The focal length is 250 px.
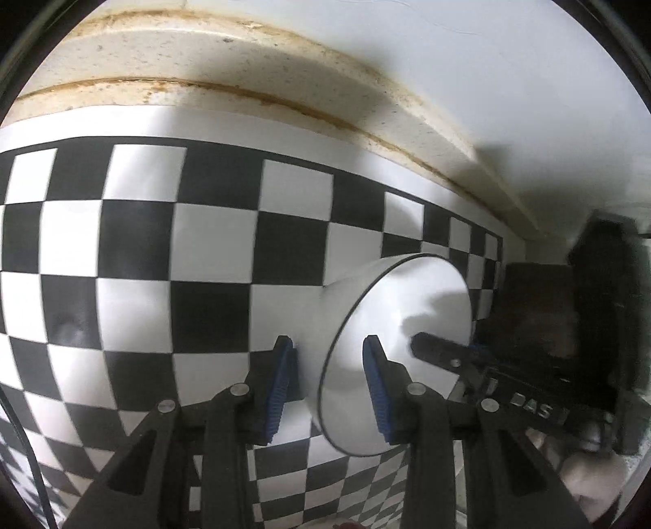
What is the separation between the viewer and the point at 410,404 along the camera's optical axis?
67mm

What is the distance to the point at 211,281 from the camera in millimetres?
116

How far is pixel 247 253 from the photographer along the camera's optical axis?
0.124 metres

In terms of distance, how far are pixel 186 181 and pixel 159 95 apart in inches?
2.21

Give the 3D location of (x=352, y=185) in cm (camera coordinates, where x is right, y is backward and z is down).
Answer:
(1.7, -14.9, -5.8)

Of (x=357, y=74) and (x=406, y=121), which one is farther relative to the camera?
(x=406, y=121)

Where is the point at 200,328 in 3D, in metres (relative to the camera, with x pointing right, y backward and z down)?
(-0.064, -0.116, 0.026)

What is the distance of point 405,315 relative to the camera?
0.163 m

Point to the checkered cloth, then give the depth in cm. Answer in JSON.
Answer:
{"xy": [143, 252], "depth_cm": 9.7}

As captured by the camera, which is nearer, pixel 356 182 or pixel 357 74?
pixel 357 74

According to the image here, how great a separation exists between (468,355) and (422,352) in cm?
3.5

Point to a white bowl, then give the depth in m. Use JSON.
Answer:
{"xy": [411, 326], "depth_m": 0.164}

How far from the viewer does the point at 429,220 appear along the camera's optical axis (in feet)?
0.621

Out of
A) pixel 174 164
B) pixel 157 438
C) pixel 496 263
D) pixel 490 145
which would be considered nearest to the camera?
pixel 157 438

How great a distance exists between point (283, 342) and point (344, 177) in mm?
103

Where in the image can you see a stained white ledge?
[244,53]

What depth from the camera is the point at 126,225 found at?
0.295 feet

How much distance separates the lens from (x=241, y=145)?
0.368ft

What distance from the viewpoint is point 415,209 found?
0.180 metres

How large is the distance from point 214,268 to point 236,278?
13mm
